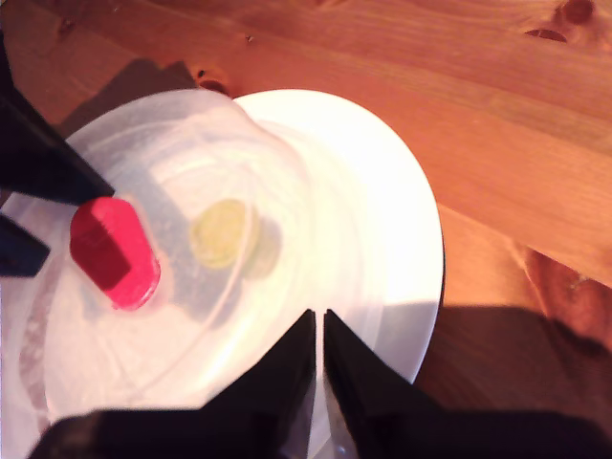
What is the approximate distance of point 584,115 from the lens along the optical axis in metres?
0.179

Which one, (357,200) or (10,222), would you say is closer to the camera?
(10,222)

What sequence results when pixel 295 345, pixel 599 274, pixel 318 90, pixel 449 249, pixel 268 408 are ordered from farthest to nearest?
pixel 318 90, pixel 449 249, pixel 599 274, pixel 295 345, pixel 268 408

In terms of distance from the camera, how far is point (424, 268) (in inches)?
6.34

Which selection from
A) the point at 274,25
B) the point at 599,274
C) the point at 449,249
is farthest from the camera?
the point at 274,25

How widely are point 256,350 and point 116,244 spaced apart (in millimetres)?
69

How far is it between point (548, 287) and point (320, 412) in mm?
93

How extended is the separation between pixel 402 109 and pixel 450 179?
0.162 feet

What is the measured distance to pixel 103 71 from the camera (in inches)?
14.18

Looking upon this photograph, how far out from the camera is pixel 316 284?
17.5cm

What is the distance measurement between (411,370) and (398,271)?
0.118 feet

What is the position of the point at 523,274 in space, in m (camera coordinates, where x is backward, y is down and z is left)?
(-0.163, 0.017, -0.079)

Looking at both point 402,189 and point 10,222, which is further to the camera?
point 402,189

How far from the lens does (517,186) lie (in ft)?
0.584

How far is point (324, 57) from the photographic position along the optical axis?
25.8 centimetres

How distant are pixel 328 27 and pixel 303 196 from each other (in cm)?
13.1

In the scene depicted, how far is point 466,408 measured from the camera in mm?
153

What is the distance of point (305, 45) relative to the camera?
269 millimetres

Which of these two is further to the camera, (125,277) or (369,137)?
(369,137)

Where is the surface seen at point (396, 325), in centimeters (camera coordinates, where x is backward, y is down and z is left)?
(-15.7, 3.5, -3.1)

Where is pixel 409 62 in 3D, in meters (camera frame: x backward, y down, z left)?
(-0.229, -0.088, -0.051)

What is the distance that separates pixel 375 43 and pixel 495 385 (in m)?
0.187

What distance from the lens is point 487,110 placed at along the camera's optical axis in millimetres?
199
